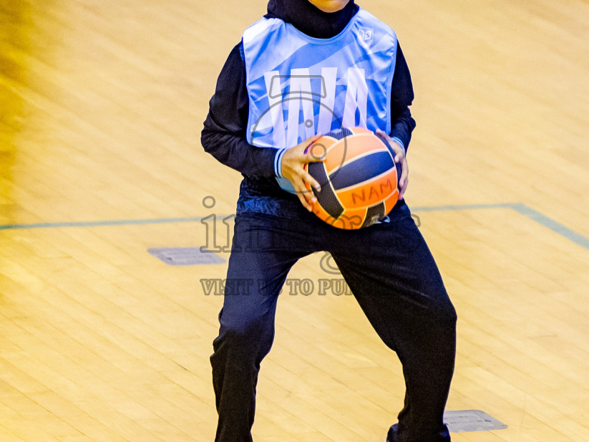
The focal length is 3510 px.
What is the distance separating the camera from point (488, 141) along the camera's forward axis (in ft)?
53.2

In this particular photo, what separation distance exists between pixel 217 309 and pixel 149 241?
1332mm

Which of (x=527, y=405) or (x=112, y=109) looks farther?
(x=112, y=109)

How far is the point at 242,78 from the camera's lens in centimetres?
886

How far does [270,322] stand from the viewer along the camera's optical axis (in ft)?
28.9

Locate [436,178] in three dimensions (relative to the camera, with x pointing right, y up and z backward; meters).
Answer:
(0.62, 0.19, -15.16)

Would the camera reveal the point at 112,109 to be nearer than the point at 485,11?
Yes

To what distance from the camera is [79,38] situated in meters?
18.9

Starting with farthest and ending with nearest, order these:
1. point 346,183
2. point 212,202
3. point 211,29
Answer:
point 211,29 → point 212,202 → point 346,183

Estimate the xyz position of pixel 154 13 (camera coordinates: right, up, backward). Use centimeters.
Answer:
(-80, 119, -2015)

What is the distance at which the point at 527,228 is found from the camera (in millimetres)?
13997

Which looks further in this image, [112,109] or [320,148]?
[112,109]

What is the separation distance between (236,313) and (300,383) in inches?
89.0

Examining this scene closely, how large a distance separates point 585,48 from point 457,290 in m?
7.01

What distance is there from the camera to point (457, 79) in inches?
713

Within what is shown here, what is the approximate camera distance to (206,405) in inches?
416

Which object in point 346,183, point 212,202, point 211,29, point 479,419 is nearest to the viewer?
point 346,183

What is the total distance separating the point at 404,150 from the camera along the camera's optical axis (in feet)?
29.2

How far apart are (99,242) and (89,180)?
1.44 metres

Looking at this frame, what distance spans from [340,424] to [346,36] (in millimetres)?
1838

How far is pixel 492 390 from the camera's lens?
36.0 ft

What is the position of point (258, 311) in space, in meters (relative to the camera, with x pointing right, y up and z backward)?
(-0.09, -0.23, -8.75)

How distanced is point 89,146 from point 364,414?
5178mm
